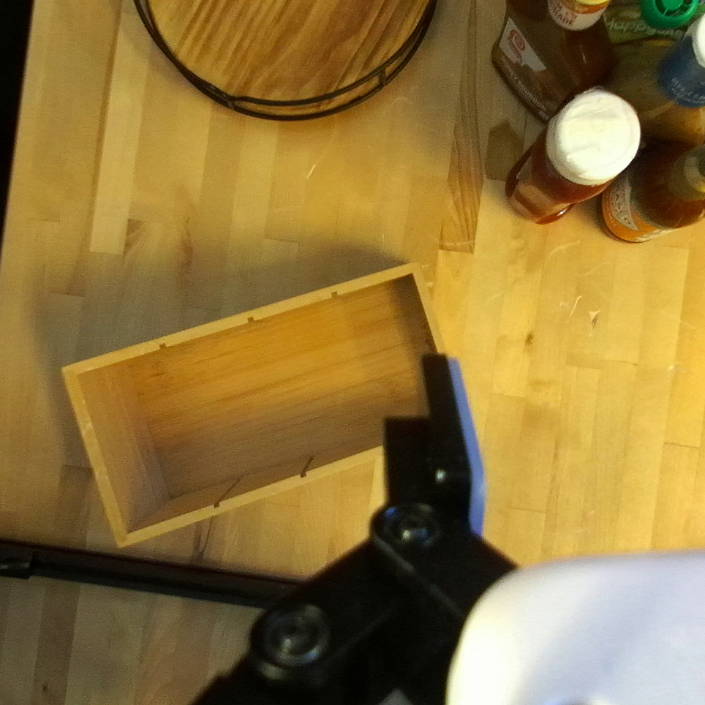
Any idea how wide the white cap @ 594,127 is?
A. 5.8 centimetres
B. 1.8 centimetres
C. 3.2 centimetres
A
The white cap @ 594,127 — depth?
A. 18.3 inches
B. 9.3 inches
A
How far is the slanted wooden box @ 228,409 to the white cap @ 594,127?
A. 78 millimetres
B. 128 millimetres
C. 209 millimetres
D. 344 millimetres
D
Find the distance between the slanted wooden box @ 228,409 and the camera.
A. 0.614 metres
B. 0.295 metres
A
